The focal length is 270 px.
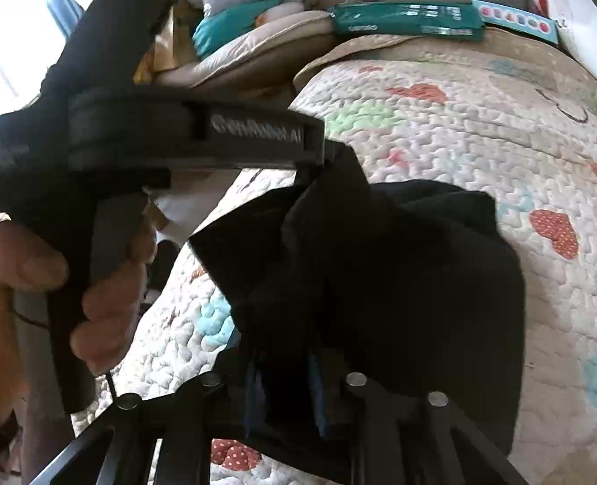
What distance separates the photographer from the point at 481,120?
0.257 metres

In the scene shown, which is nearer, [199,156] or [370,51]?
[199,156]

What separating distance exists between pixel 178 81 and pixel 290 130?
74.5cm

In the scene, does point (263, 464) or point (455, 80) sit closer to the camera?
point (263, 464)

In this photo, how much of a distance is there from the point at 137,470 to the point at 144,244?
81mm

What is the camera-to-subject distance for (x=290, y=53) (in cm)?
48.1

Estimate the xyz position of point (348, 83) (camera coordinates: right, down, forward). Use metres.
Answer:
(0.083, -0.251, 0.373)

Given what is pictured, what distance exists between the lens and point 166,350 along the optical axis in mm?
197

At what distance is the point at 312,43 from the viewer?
467 mm

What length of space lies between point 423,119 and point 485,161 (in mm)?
93

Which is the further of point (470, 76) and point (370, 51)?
point (370, 51)

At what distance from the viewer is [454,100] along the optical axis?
29.1 centimetres

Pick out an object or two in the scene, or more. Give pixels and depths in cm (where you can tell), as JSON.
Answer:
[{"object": "quilted heart-pattern cover", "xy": [457, 128], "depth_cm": 26.5}, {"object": "black pants", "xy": [404, 270]}]

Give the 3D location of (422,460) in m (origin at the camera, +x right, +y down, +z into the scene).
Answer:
(0.033, 0.053, 0.046)

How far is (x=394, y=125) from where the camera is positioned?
11.25 inches

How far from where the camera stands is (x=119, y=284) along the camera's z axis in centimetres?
8.7

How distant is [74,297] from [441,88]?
1.507 feet

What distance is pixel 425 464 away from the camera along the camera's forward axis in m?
0.044
